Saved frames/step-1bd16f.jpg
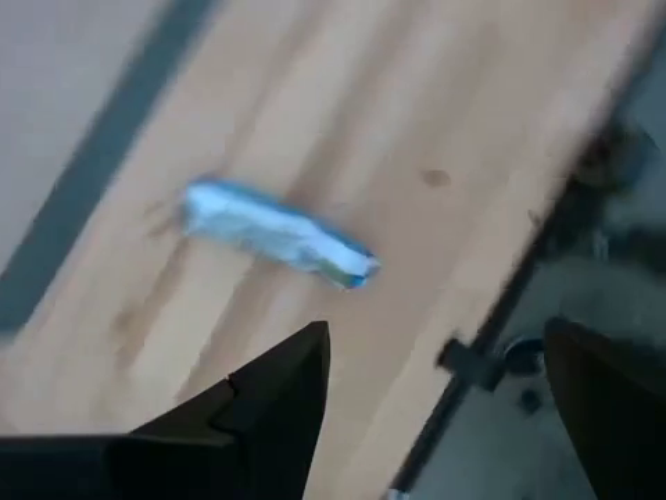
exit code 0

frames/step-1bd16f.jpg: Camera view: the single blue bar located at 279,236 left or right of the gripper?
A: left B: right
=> A
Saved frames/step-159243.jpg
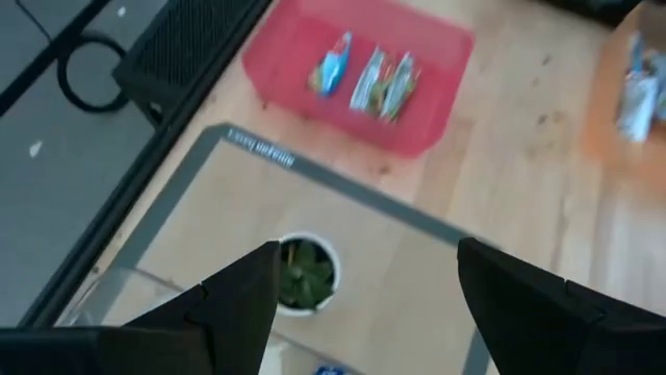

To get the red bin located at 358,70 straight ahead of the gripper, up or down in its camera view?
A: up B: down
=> A
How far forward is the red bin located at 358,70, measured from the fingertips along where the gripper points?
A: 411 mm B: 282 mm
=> A
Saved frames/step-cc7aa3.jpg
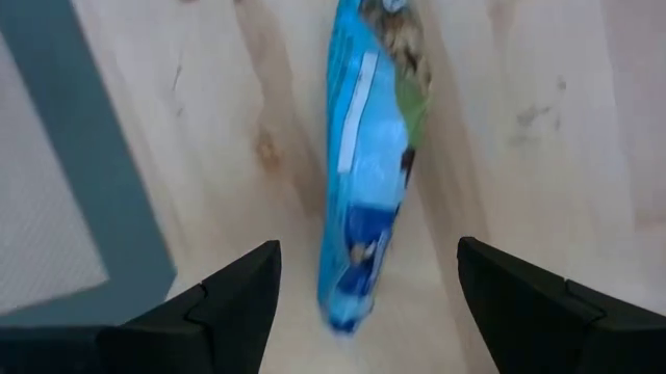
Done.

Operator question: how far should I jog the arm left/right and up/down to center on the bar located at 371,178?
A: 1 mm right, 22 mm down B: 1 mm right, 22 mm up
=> B
